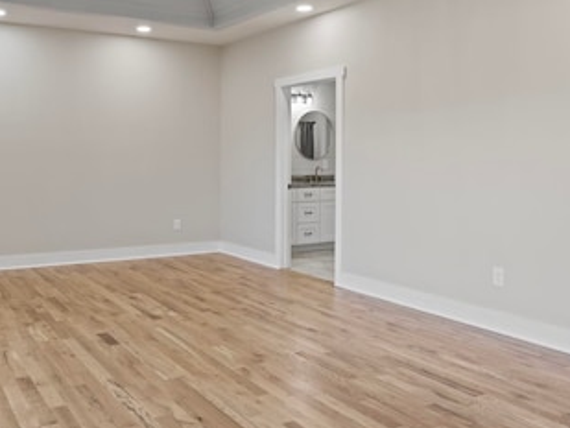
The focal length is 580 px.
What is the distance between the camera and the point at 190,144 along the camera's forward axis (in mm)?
6951

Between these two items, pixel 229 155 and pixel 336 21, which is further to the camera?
pixel 229 155

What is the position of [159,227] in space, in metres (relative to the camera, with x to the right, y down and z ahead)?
(-1.51, 0.16, 6.80)

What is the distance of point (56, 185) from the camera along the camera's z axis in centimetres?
602

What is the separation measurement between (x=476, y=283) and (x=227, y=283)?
221cm

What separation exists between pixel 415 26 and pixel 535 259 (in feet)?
6.49

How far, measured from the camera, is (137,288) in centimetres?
517

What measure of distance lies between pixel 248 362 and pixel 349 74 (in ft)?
9.72

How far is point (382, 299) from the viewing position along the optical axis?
513 cm

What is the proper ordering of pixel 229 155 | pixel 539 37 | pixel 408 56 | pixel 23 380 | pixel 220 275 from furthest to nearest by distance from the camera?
pixel 229 155 > pixel 220 275 > pixel 408 56 > pixel 539 37 > pixel 23 380

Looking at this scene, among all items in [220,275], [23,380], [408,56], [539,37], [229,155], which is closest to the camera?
[23,380]

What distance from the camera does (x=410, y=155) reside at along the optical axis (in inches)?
192

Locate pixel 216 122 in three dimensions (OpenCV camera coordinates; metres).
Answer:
(-0.87, -1.16, 7.14)

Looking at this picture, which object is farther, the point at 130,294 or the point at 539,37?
the point at 130,294

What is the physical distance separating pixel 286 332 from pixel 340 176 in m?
1.90

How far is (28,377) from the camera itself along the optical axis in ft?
10.0

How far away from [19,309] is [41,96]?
8.39ft

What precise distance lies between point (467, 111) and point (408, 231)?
3.54 feet

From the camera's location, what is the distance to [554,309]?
13.2ft

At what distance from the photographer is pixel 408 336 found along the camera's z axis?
4.13 metres

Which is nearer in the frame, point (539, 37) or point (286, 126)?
point (539, 37)

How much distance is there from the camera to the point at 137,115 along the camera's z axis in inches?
256

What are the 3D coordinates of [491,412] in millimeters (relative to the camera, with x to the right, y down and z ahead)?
(944, 914, 2993)
